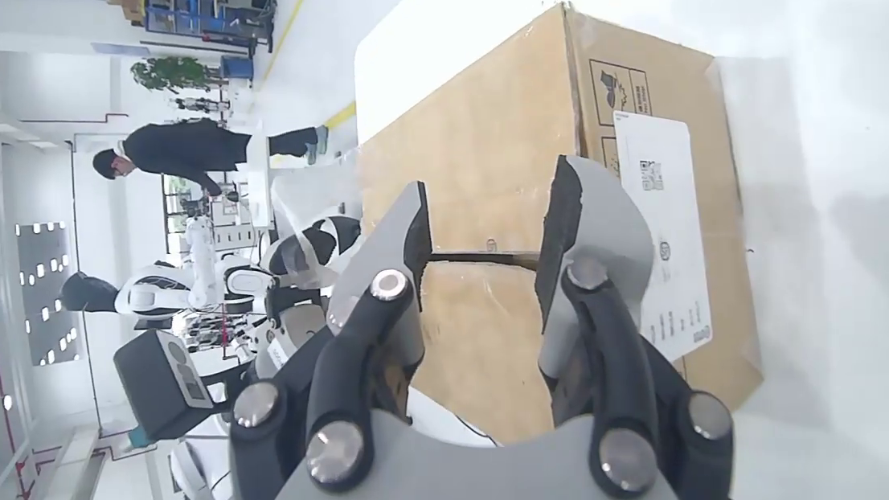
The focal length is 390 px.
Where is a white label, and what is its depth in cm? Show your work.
Position in the image: (656, 169)
Opposite edges: (650, 116), (679, 356)
Apparent size = sqrt((679 - 650)^2 + (356 - 116)^2) = 242 px
True size: about 12.5 cm
Depth = focal length * true size / apparent size = 390 * 12.5 / 242 = 20.1 cm
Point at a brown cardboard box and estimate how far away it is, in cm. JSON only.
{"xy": [485, 142], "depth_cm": 23.0}
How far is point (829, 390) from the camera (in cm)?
23.0
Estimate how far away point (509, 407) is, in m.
0.226
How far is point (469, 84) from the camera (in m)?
0.239
